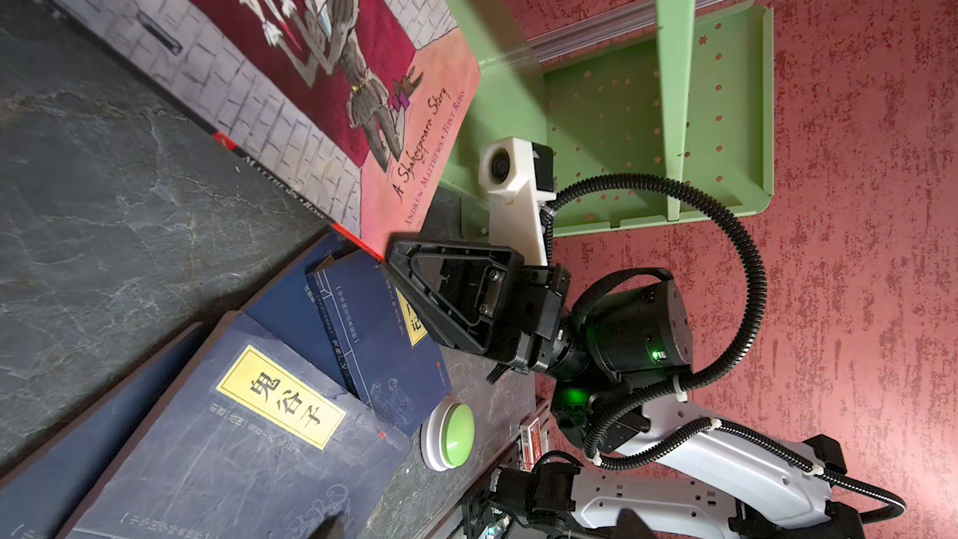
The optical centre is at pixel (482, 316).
(1) so where's the yellow label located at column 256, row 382 relative to the camera? x, y, z please, in centimetres, axes x right, y down, z forward.
Solution: -14.4, 3.9, 24.2
(2) Suppose the camera sits at the origin with axes x right, y down, z forward. Where, in centimetres, is the top book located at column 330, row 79?
Solution: -6.6, -9.8, 16.4
